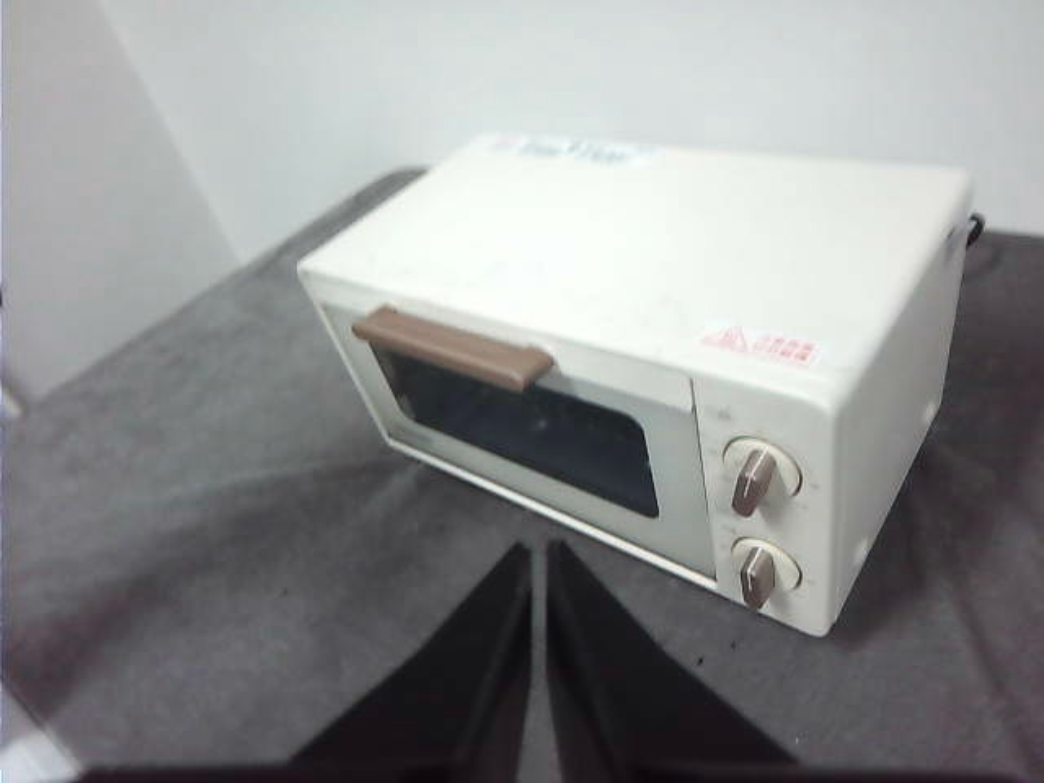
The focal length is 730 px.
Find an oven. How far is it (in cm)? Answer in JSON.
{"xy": [653, 312], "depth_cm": 36.2}
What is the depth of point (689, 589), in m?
0.47
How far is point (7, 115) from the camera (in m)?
1.19
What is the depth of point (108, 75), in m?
1.30
